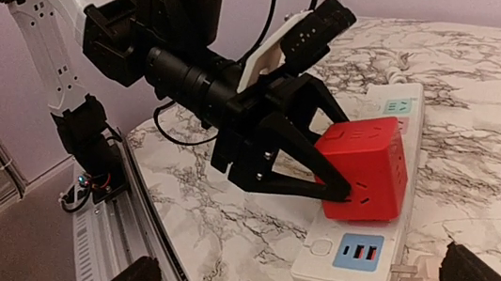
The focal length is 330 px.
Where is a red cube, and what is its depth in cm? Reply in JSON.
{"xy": [364, 148], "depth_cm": 21.3}
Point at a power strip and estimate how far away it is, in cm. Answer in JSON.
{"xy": [345, 258], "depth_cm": 22.6}
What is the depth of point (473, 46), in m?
0.535
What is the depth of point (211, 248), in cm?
31.2
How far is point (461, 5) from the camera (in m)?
0.651
